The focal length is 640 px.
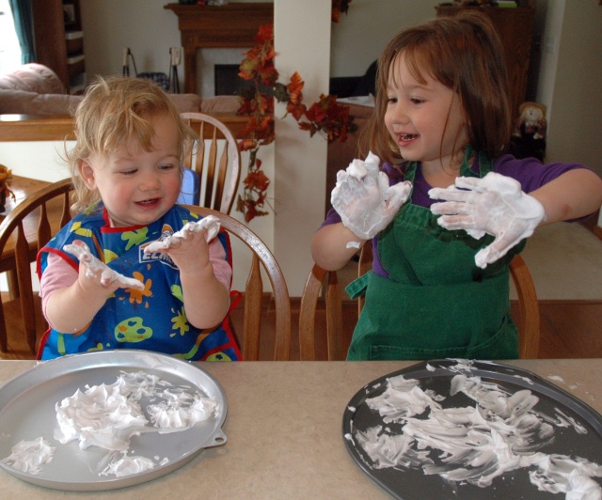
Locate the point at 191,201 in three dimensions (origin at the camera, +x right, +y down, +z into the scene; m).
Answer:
(-0.34, -0.15, 1.96)

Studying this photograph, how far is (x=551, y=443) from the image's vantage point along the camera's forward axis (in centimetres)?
82

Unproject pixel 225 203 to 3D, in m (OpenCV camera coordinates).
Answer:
(-0.26, -0.16, 2.17)

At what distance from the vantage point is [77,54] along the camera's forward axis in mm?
6785

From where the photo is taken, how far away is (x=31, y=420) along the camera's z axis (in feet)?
2.84

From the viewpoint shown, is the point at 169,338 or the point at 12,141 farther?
the point at 12,141

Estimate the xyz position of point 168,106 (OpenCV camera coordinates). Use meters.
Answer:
(-0.24, -0.26, 1.17)

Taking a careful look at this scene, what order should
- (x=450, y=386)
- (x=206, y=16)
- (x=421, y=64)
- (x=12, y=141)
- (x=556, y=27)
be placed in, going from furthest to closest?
(x=206, y=16) > (x=556, y=27) > (x=12, y=141) > (x=421, y=64) > (x=450, y=386)

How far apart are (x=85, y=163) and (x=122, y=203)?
141mm

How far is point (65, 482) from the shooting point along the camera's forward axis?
0.72 metres

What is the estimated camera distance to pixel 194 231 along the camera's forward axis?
97 cm

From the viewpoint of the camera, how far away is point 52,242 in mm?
1204

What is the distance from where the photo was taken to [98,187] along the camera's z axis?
1163 mm

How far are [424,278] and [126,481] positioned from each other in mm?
704

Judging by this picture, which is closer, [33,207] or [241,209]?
[33,207]

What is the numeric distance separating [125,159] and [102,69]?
257 inches

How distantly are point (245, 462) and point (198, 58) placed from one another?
664 cm

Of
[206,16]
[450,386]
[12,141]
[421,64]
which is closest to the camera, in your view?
[450,386]

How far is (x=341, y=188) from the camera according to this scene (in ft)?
3.22

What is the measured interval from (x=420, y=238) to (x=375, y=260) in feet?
0.45

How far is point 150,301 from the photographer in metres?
1.23

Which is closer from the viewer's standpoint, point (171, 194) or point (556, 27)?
point (171, 194)

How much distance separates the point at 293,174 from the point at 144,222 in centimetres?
171
